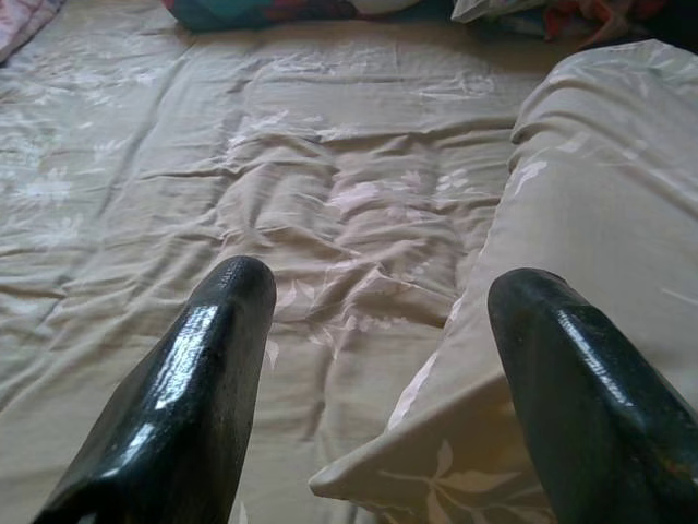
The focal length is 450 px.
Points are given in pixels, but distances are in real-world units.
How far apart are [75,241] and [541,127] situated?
1.729 ft

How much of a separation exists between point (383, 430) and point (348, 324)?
0.096m

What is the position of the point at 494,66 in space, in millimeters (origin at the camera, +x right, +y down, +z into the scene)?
(236, -321, 706)

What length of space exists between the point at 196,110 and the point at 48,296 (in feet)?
1.169

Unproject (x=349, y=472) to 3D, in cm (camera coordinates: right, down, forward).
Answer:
(-0.1, 12.2, 25.3)

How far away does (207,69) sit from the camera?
0.743 meters

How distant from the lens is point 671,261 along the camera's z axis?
312mm

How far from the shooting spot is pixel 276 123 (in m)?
0.614

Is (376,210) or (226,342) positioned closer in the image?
(226,342)

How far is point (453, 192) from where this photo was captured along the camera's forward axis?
0.507 m

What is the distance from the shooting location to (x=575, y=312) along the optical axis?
7.5 centimetres

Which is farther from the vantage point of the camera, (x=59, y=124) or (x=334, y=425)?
(x=59, y=124)

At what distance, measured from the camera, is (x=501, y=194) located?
49.6 centimetres

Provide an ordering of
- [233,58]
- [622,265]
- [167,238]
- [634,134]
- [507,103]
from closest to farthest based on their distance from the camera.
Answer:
[622,265] < [634,134] < [167,238] < [507,103] < [233,58]

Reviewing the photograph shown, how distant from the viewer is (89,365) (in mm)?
358

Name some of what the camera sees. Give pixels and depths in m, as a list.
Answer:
- big pillow (611,218): 0.337 m

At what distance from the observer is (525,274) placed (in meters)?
0.094

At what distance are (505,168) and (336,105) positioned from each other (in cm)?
26.8
